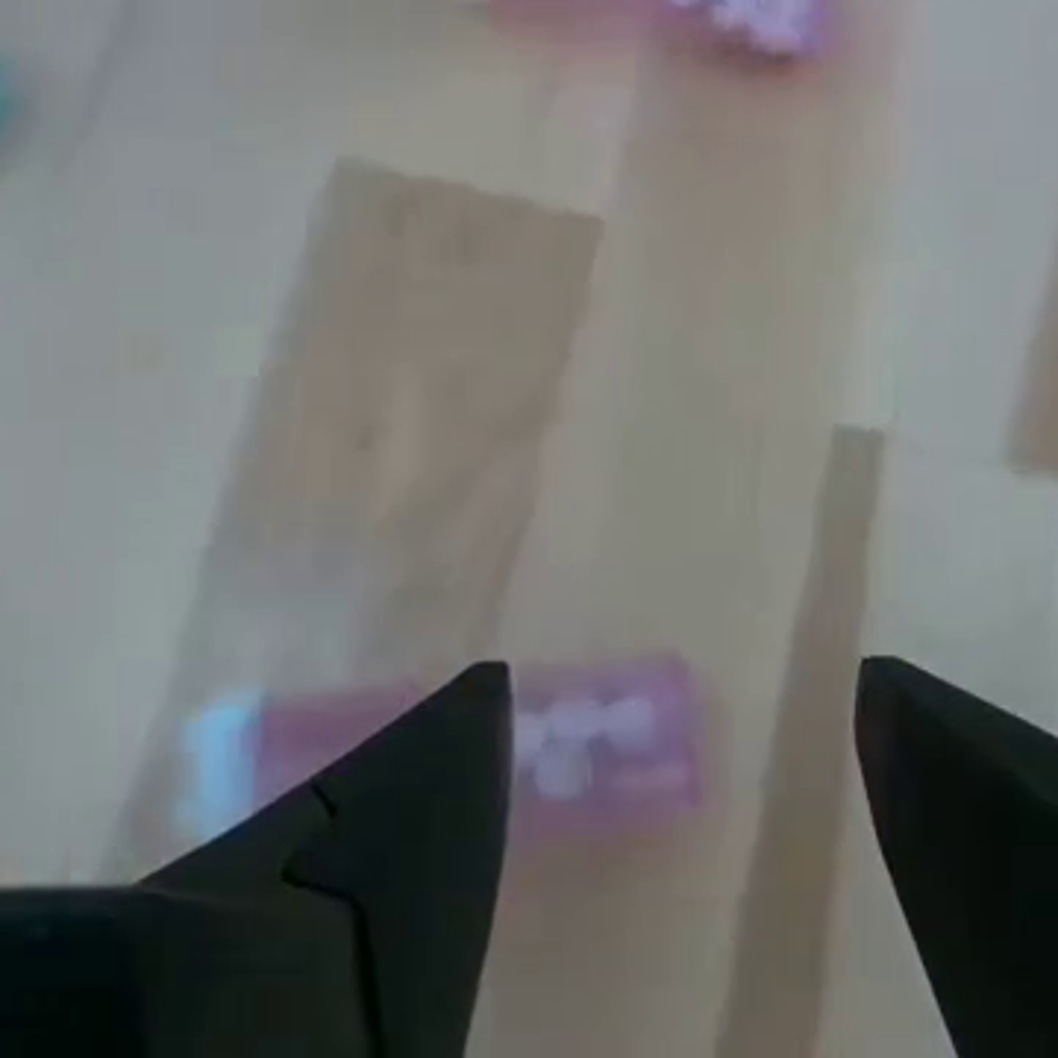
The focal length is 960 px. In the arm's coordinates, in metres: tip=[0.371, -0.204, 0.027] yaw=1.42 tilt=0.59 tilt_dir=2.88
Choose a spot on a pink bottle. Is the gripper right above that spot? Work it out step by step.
Pink bottle: at (627, 747)
Going straight down, the gripper lands at: (651, 719)
Gap right in the image ≈ -0.004 m
Gap up in the image ≈ -0.004 m
Image right, in the arm's axes = (cos(yaw), sin(yaw)) = (cos(1.42), sin(1.42)) = (0.150, 0.989)
Image up, in the arm's axes = (-sin(yaw), cos(yaw)) = (-0.989, 0.150)
Move = gap right * image right + gap up * image up = -0.004 * (0.150, 0.989) + (-0.004) * (-0.989, 0.150) = (0.003, -0.005) m
Target = tip + move = (0.371, -0.204) + (0.003, -0.005) = (0.374, -0.209) m
Length of the move = sqrt(0.003^2 + (-0.005)^2) = 0.006 m
Lined up (within 0.02 m)? 0.006 < 0.02, so yes
